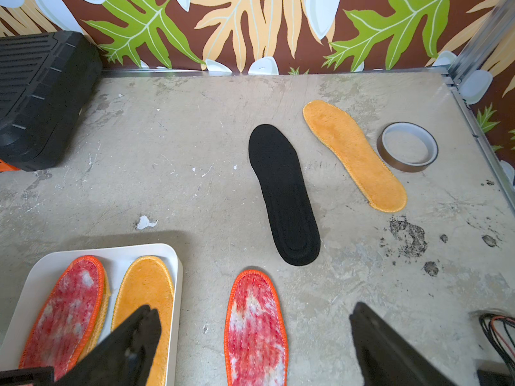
Prompt: Suppose the matching red-white insole at (255, 347) leans over sideways onto the tape roll. Which side of the matching red-white insole at (255, 347) should be propped, left or right, camera's view?
Response: right

Prompt: Imagine showing someone this image flipped left-to-right; which object would they see farther left, the tape roll or the matching red-white insole at (255, 347)?
Response: the tape roll

Prompt: Ranked by vertical place in the image, with rank 1 nearest the top edge, which of the tape roll or the matching red-white insole at (255, 347) has the higher-numbered rank?
Response: the matching red-white insole

Prompt: By the rule that equal-sized things look smaller with distance, which of two equal-sized objects at these positions would seem largest, the tape roll or the matching red-white insole at (255, 347)?
Response: the matching red-white insole

